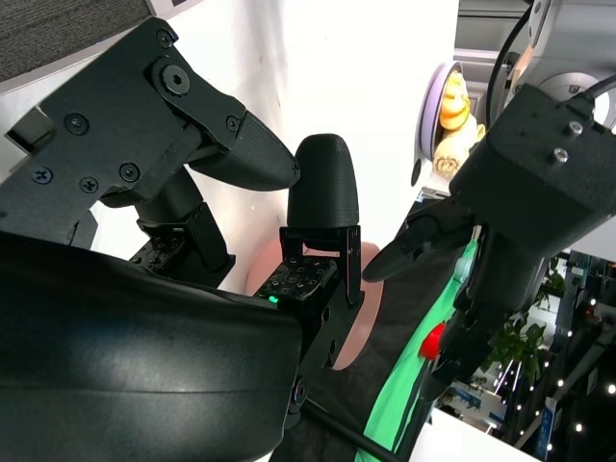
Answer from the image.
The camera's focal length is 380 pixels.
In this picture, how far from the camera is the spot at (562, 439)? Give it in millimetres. Looks like 4846 mm.
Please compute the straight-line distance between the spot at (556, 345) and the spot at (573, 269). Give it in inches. I'd say 39.7 in.
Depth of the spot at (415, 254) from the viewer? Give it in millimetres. About 258 mm from the camera.
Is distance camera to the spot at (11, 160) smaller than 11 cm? No
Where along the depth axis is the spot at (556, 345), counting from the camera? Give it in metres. 4.854 m or so.
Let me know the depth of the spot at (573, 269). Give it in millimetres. Depth: 4751 mm.
